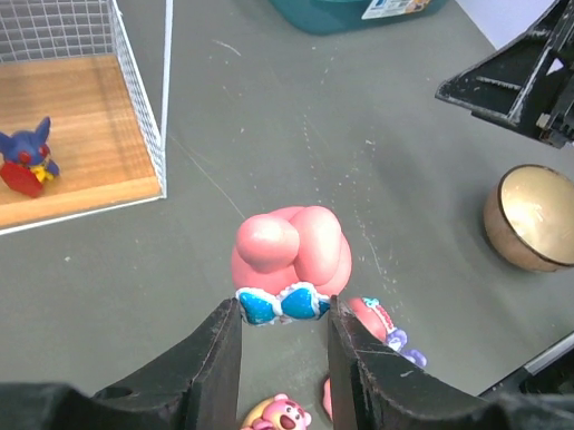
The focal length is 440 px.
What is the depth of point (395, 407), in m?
0.060
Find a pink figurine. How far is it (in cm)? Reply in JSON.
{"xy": [292, 251], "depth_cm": 13.5}
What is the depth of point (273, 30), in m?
0.592
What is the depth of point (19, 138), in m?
0.356
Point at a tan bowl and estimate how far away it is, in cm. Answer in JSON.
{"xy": [542, 225], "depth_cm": 52.1}
